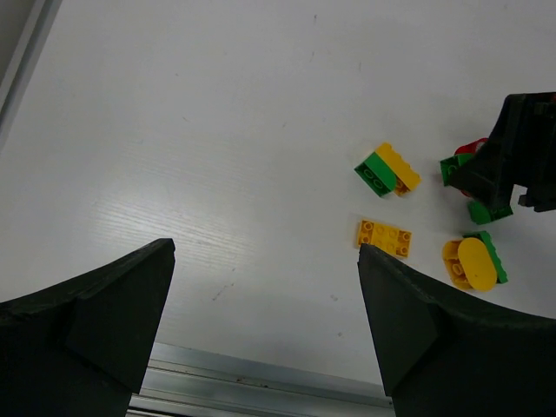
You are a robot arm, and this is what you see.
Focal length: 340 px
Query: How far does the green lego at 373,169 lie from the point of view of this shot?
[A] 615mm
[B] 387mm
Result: B
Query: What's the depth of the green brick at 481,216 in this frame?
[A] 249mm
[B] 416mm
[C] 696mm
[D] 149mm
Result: B
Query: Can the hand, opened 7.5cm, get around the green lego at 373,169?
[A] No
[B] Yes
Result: B
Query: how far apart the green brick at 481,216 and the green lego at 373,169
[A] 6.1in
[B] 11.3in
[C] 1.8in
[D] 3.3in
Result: A
